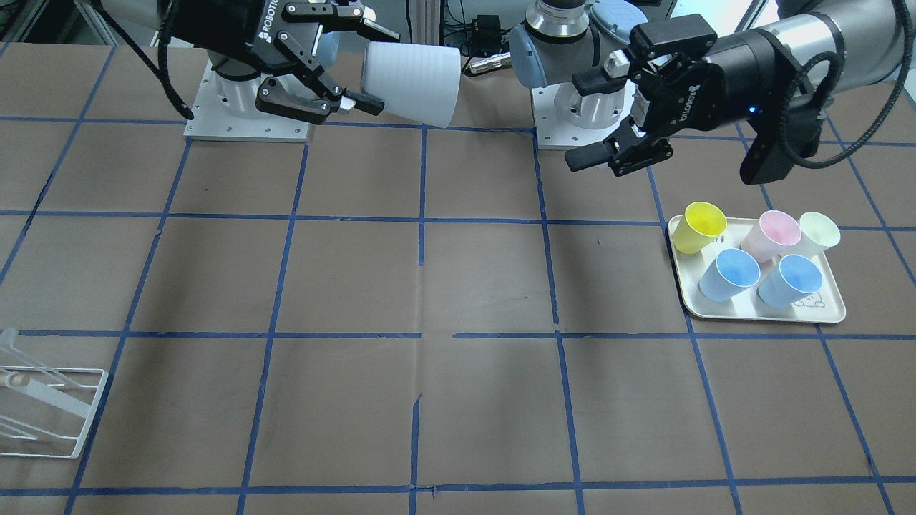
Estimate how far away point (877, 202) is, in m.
1.041
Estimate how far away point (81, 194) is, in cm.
96.2
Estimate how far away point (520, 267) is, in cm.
93.1
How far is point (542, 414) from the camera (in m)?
0.796
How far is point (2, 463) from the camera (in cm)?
71.8
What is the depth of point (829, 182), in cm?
106.1
